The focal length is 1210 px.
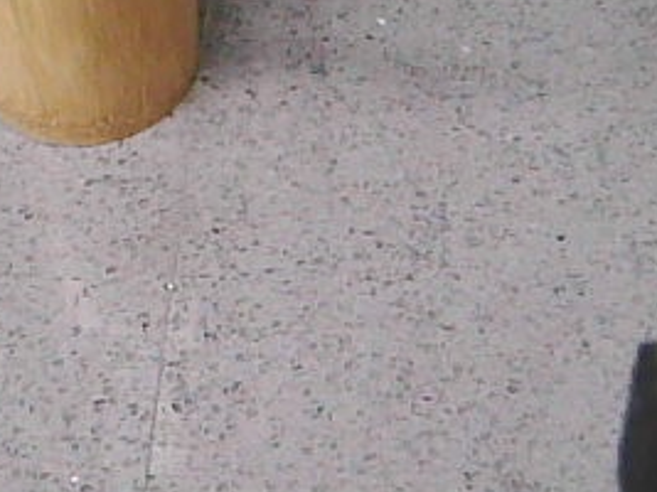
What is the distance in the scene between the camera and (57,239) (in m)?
0.377

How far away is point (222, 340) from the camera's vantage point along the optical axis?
1.187ft

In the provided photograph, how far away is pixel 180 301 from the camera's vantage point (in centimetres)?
36.8

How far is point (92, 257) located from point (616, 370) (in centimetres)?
15.9

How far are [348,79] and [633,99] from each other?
0.317 ft

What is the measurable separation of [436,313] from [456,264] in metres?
0.019

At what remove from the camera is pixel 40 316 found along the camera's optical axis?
36.3 cm

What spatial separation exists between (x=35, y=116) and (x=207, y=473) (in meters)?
0.128

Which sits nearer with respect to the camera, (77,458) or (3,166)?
(77,458)

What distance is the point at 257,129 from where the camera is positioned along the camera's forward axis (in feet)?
1.326

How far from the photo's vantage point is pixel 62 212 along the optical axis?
38.2 cm

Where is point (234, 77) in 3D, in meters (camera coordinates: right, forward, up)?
(-0.032, 0.416, 0.058)

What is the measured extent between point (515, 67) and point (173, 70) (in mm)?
121

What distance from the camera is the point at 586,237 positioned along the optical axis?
388 millimetres

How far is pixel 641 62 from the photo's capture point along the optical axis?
0.428 meters

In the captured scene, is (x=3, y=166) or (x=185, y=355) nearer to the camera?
(x=185, y=355)

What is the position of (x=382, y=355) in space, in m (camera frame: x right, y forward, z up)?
(0.016, 0.362, -0.032)

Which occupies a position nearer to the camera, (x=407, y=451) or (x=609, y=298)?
(x=407, y=451)

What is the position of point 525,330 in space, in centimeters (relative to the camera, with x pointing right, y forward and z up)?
(5.8, 36.9, -2.4)

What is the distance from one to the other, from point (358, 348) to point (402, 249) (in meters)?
0.037

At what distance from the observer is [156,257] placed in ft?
1.231
